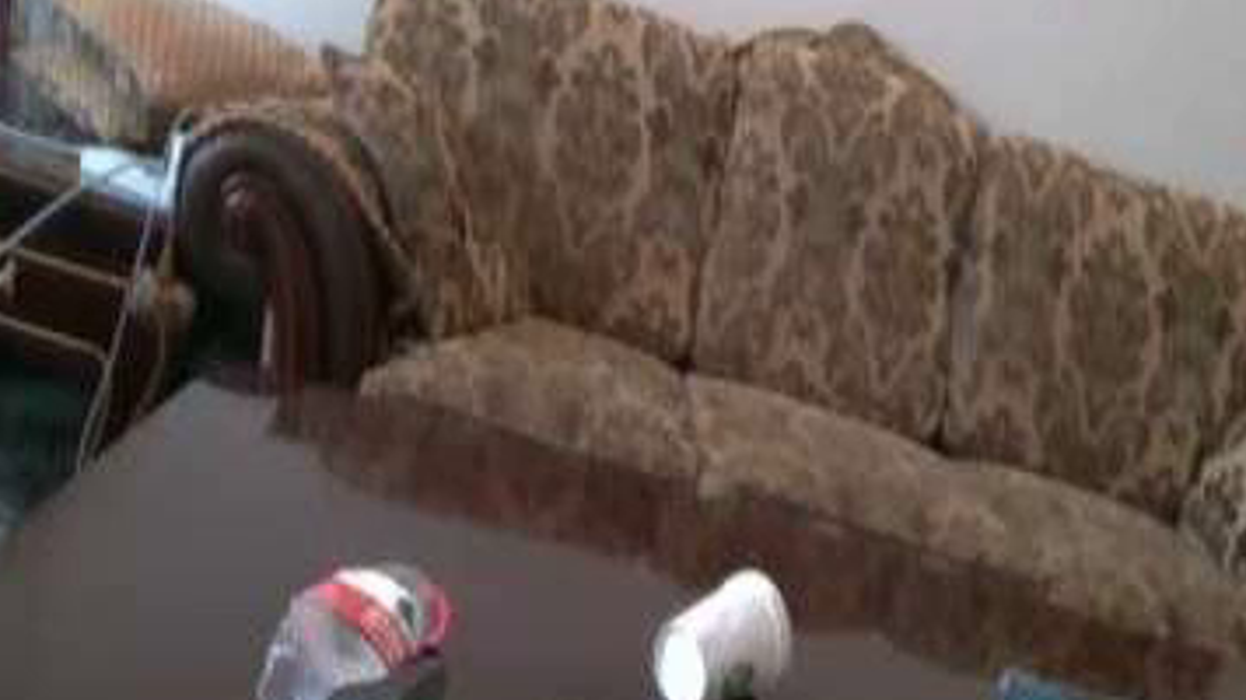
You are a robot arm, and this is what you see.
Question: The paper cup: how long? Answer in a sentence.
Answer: The true length of the paper cup, not its pixel size, is 11.3cm.

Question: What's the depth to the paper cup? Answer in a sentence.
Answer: From the viewpoint of this photo, the paper cup is 88.8cm away.

